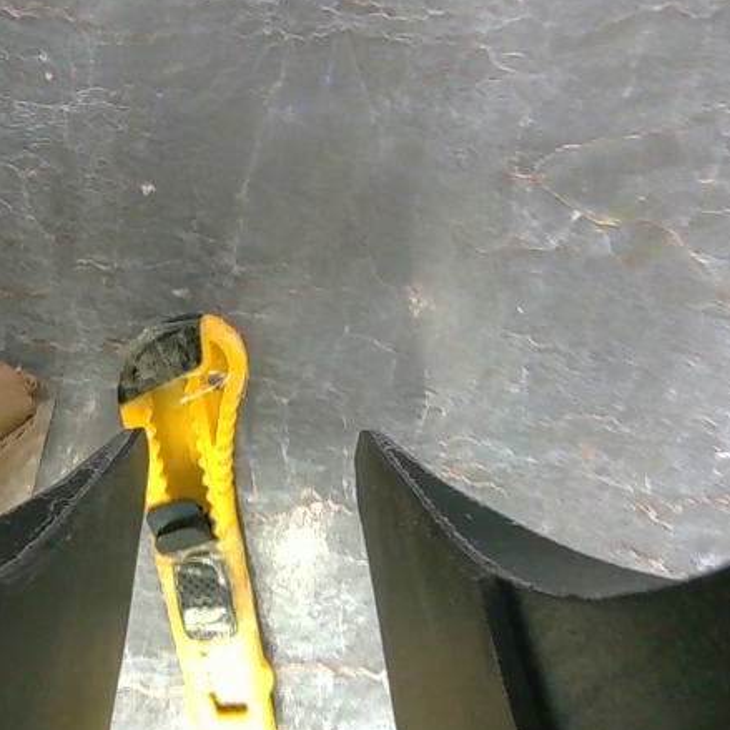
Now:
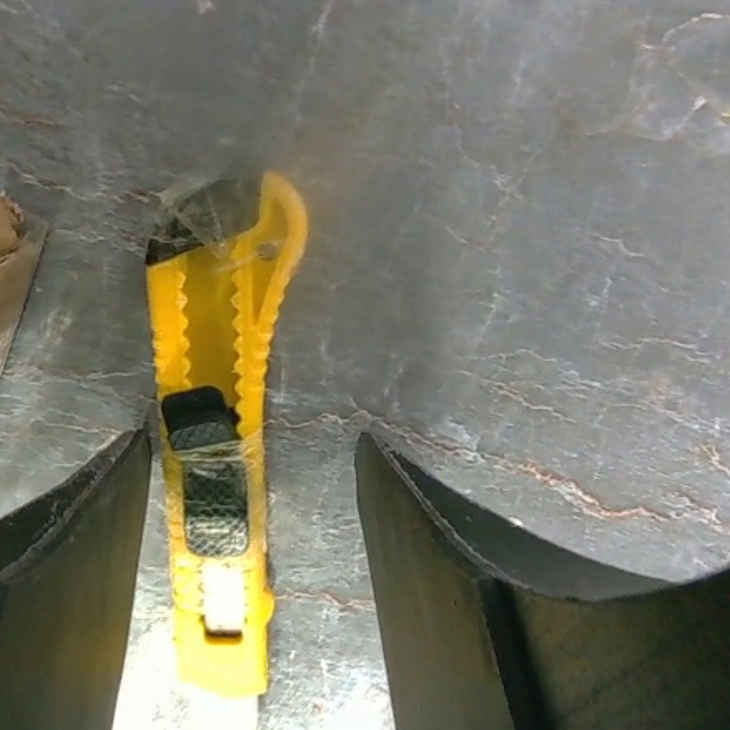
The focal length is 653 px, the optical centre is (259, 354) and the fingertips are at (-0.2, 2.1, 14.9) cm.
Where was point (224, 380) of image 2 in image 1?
[196, 492]
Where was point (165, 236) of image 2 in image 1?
[129, 382]
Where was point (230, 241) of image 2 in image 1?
[182, 380]
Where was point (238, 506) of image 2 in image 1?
[223, 596]
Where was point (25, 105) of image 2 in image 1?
[14, 282]
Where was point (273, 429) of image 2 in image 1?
[252, 524]
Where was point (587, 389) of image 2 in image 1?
[523, 465]
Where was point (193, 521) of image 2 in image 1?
[188, 613]
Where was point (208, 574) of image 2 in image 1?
[210, 655]
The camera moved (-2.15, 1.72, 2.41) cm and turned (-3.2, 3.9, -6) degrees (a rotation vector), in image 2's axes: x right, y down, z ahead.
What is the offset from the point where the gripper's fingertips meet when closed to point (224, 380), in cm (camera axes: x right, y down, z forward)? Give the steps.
In image 1: (196, 492)
Lens distortion: small
Corrected for the turn = (196, 492) rotated by (3.2, -3.9, 6) degrees = (139, 446)
Disparity in x = 139 - 224 = -85 px
Pixels from centre = 139 - 259 = -120 px
Depth = (focal length × move right - pixels from centre × move ahead) / disparity = (653 × (-2.15) - (-120) × 2.41) / (-85) = (-1403.95 - (-289.2)) / (-85) = -1114.75 / (-85) = 13.1 cm
Right of the camera = (x - centre x) × depth / focal length = (224 - 259) × 13.1 / 653 = -0.7 cm
Down from the camera = (y - centre y) × depth / focal length = (380 - 354) × 13.1 / 653 = 0.5 cm
From the fingertips = (right, down, depth) - fingertips = (-0.7, 0.5, 13.1) - (-0.2, 2.1, 14.9) = (-0.5, -1.6, -1.8) cm
Between the fingers? no
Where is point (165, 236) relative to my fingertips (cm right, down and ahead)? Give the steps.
In image 1: (129, 382)
Lens distortion: small
Corrected for the turn = (129, 382) rotated by (3.2, -3.9, 6) degrees = (82, 329)
Disparity in y = 329 - 236 = 93 px
Pixels from centre = 329 - 354 = -25 px
Depth = (focal length × move down - pixels from centre × move ahead) / disparity = (653 × 1.72 - (-25) × 2.41) / 93 = (1123.16 - (-60.25)) / 93 = 1183.41 / 93 = 12.7 cm
Right of the camera = (x - centre x) × depth / focal length = (165 - 259) × 12.7 / 653 = -1.8 cm
Down from the camera = (y - centre y) × depth / focal length = (236 - 354) × 12.7 / 653 = -2.3 cm
From the fingertips = (right, down, depth) - fingertips = (-1.8, -2.3, 12.7) - (-0.2, 2.1, 14.9) = (-1.6, -4.4, -2.2) cm
Between the fingers? no
